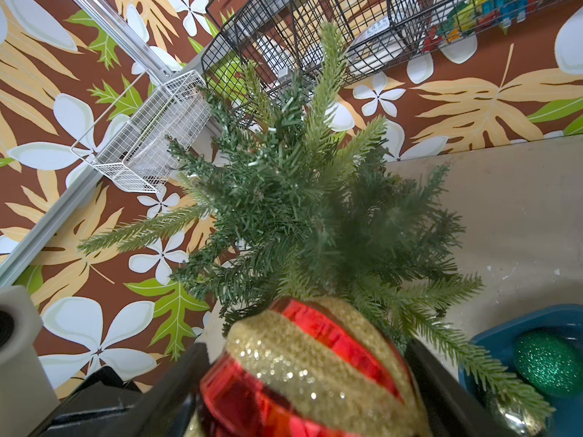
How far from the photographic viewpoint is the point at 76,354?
54.7 cm

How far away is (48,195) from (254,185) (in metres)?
0.583

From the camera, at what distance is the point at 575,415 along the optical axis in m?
0.241

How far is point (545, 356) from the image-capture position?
0.239 meters

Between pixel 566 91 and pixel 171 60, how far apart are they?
2.577 ft

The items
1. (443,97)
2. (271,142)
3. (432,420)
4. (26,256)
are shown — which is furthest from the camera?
(26,256)

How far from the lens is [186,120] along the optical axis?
21.73 inches

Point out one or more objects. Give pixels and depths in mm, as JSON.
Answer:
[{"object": "red-and-gold striped ornament", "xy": [293, 339], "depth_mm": 70}]

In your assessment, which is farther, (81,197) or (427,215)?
(81,197)

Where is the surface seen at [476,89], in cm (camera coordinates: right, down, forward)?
(31.3, -20.3, 39.9)

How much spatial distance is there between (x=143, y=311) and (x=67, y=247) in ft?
0.707

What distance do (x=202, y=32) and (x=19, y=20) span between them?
0.334 metres

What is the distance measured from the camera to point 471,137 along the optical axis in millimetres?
469

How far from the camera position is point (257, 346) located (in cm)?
7.0

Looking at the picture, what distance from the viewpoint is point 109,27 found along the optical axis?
576 millimetres

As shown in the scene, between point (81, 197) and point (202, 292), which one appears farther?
point (81, 197)

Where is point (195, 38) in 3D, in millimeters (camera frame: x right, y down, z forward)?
(-208, -364, 540)

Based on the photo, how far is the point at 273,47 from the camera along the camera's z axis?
0.472 m
